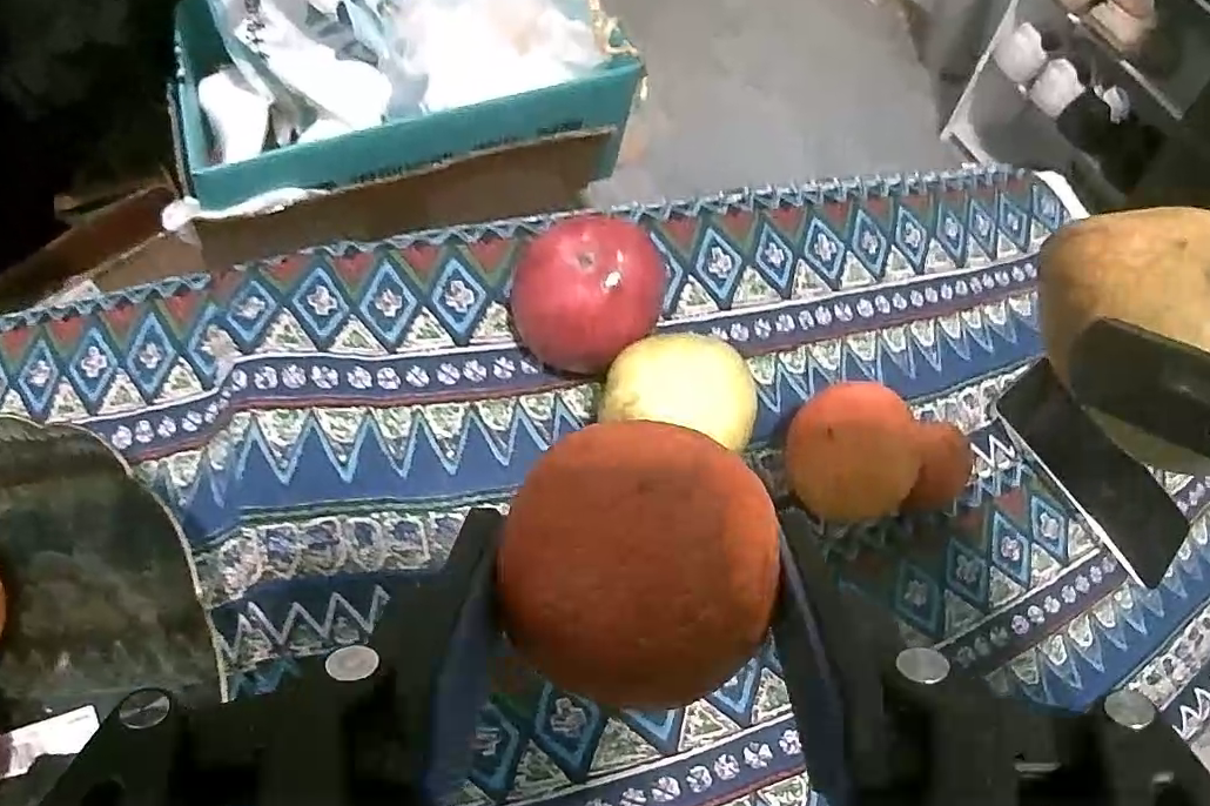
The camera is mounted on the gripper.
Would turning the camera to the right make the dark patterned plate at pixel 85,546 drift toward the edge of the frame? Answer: yes
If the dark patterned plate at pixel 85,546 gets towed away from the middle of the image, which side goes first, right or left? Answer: left
